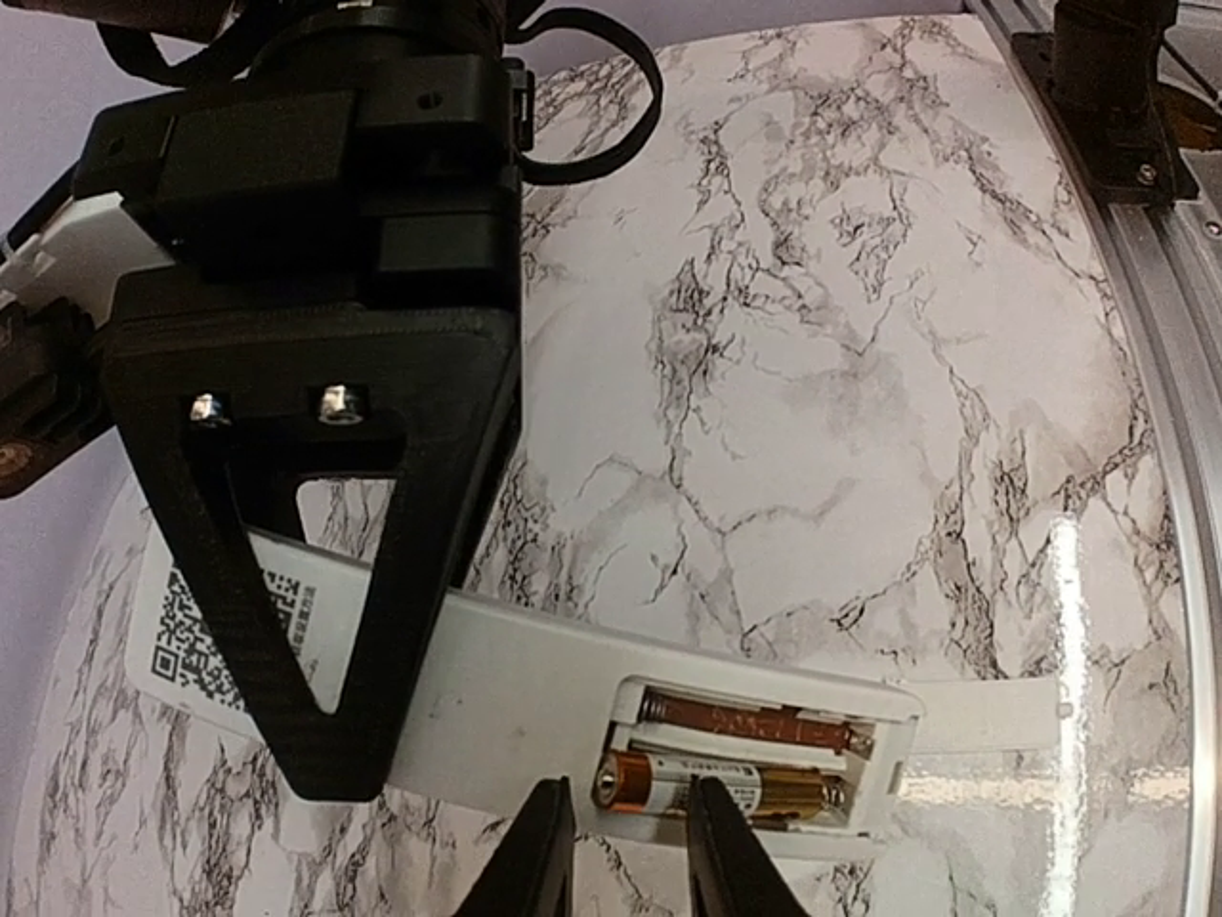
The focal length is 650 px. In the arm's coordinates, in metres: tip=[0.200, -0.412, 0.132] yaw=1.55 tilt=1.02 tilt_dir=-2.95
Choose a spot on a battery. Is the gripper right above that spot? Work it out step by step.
Battery: pixel (634, 782)
Spot straight below the gripper: (632, 807)
Error right in the image ≈ 0.001 m
Error up in the image ≈ 0.004 m
Image right, in the arm's axes = (cos(yaw), sin(yaw)) = (cos(1.55), sin(1.55)) = (0.021, 1.000)
Image up, in the arm's axes = (-sin(yaw), cos(yaw)) = (-1.000, 0.021)
Move = error right × image right + error up × image up = 0.001 × (0.021, 1.000) + 0.004 × (-1.000, 0.021) = (-0.004, 0.001) m
New position = tip + move = (0.200, -0.412) + (-0.004, 0.001) = (0.196, -0.411) m
Distance to move = √((-0.004)² + 0.001²) = 0.004 m
Lined up (within 0.02 m)? 0.004 < 0.02, so yes
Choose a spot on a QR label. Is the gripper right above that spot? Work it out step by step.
QR label: pixel (188, 660)
Spot straight below the gripper: (632, 807)
Error right in the image ≈ -0.066 m
Error up in the image ≈ 0.016 m
Image right, in the arm's axes = (cos(yaw), sin(yaw)) = (cos(1.55), sin(1.55)) = (0.021, 1.000)
Image up, in the arm's axes = (-sin(yaw), cos(yaw)) = (-1.000, 0.021)
Move = error right × image right + error up × image up = -0.066 × (0.021, 1.000) + 0.016 × (-1.000, 0.021) = (-0.017, -0.066) m
New position = tip + move = (0.200, -0.412) + (-0.017, -0.066) = (0.183, -0.478) m
Distance to move = √((-0.017)² + (-0.066)²) = 0.068 m
Lined up (within 0.02 m)? 0.068 ≥ 0.02, so no
